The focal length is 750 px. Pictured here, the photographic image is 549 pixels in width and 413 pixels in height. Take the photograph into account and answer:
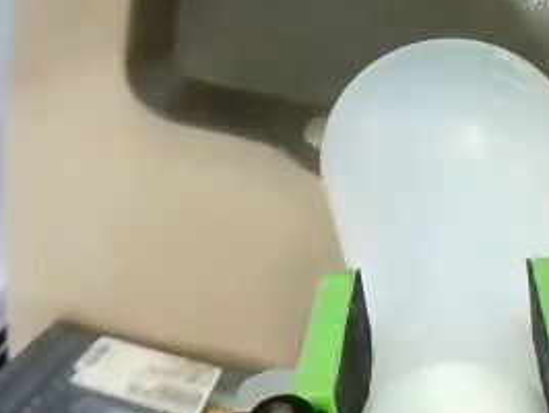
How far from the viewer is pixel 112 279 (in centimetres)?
48.4

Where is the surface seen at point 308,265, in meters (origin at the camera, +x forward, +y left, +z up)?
(0.450, -0.020, -0.035)

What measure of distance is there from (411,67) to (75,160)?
0.298 metres

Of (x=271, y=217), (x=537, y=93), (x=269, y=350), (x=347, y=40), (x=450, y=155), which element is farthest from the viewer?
(x=269, y=350)

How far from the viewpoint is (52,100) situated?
0.445 metres

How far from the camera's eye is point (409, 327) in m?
0.141

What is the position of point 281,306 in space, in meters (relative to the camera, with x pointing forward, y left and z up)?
(0.464, -0.004, -0.062)

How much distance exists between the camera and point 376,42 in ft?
1.266

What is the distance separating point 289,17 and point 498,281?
10.75 inches

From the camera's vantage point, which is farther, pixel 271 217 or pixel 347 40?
pixel 271 217

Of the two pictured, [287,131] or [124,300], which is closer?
[287,131]

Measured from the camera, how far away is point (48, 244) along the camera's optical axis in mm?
485

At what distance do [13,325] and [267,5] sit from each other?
0.298 m

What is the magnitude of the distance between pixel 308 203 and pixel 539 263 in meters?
0.300

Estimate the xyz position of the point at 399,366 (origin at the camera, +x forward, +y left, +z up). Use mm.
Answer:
(133, -22, -29)

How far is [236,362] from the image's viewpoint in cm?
48.8

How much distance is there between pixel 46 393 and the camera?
0.423 metres

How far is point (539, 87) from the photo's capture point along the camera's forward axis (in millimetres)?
207

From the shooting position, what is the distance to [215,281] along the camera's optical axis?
468mm

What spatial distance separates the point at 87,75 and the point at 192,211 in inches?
4.04

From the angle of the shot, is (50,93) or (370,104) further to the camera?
(50,93)

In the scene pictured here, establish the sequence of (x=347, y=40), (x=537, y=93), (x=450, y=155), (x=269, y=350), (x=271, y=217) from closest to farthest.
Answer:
(x=450, y=155) → (x=537, y=93) → (x=347, y=40) → (x=271, y=217) → (x=269, y=350)
